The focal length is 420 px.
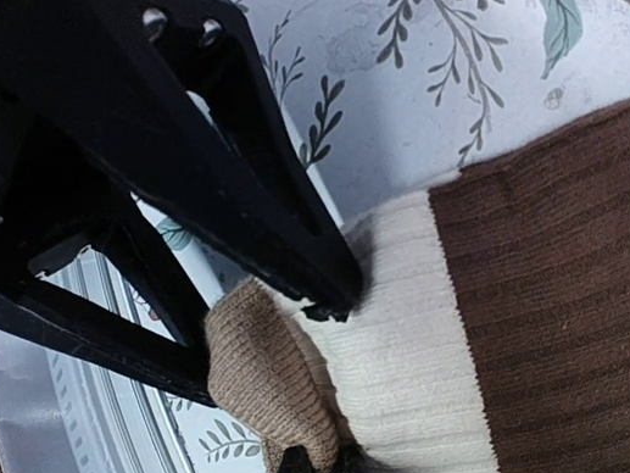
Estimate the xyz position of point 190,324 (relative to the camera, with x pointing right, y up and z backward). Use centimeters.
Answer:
(-3.3, -2.3, -10.6)

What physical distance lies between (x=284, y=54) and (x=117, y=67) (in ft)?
0.26

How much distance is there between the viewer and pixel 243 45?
0.09 meters

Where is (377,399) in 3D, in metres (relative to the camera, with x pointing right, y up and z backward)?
(0.013, -0.033, -0.080)

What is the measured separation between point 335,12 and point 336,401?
0.341ft

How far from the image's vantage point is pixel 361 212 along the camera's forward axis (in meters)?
0.10

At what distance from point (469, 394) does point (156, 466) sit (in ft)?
0.46

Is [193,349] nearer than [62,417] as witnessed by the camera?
Yes

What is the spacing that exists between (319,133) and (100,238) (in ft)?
0.23

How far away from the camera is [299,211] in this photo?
0.09 m

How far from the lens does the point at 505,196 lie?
0.237 ft

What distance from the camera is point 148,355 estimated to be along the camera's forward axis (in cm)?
8.9

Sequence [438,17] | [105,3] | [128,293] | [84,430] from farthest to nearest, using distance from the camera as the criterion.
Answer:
[84,430]
[128,293]
[438,17]
[105,3]

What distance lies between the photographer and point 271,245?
0.07 metres

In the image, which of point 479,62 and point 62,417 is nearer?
point 479,62

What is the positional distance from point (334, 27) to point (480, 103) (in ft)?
0.17

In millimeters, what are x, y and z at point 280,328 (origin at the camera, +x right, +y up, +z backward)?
(-8, -21, -95)

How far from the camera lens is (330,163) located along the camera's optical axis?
0.347 ft

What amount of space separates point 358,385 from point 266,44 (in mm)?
106

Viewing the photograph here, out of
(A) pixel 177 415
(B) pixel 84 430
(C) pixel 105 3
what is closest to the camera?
(C) pixel 105 3

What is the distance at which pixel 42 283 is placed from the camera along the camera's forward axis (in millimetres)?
81

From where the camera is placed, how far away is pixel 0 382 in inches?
13.93

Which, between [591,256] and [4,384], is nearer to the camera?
[591,256]
